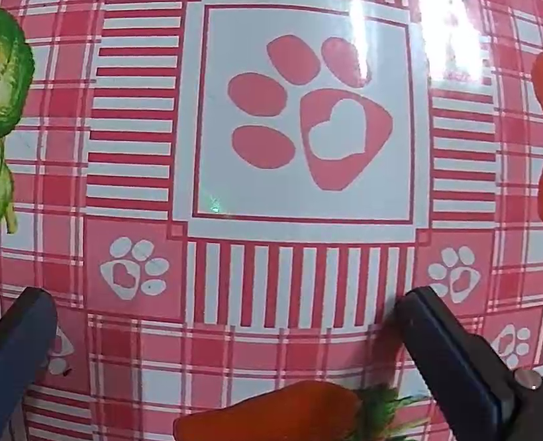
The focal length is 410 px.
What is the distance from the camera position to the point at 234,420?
11.5 cm

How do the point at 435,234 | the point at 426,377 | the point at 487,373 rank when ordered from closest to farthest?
the point at 487,373, the point at 426,377, the point at 435,234

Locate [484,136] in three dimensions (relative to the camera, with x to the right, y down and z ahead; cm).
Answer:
(7.1, -2.6, 12.0)

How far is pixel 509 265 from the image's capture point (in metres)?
0.124

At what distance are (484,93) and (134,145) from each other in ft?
0.374

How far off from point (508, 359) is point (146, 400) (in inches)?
4.94

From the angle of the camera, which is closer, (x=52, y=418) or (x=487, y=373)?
(x=487, y=373)

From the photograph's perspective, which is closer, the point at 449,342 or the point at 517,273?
the point at 449,342

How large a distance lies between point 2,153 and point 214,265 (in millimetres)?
74

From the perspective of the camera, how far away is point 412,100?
0.383 ft

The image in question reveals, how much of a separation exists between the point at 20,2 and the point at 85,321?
0.107 meters

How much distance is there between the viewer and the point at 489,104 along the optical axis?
4.73 inches

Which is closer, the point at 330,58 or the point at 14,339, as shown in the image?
the point at 14,339

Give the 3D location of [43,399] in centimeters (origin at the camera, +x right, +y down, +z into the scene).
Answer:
(-7.2, 6.1, 11.0)

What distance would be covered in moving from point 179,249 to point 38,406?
0.075 meters

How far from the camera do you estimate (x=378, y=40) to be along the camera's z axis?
4.51 inches

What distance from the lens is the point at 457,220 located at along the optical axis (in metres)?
0.120

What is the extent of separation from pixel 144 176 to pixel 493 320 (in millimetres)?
124

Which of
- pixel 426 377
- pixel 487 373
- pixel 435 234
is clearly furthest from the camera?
pixel 435 234

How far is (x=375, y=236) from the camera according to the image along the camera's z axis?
0.384 ft

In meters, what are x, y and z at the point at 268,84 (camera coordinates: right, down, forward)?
(0.000, -0.038, 0.111)

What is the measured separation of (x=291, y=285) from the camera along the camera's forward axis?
0.115 metres

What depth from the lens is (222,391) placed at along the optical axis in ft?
0.377
